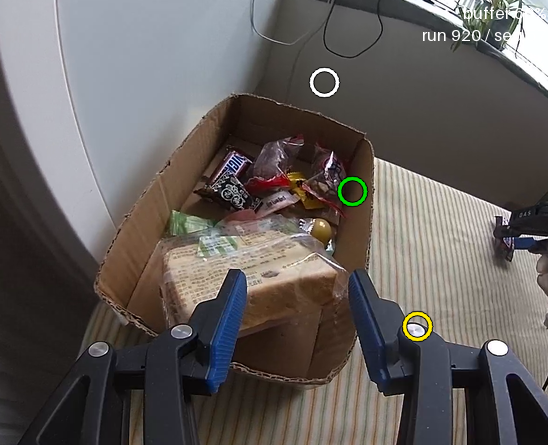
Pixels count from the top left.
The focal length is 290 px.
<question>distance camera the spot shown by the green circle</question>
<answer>11.4 inches.</answer>
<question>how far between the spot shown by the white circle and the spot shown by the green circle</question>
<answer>19.2 inches.</answer>
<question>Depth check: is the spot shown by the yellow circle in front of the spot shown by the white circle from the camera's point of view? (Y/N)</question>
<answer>Y.</answer>
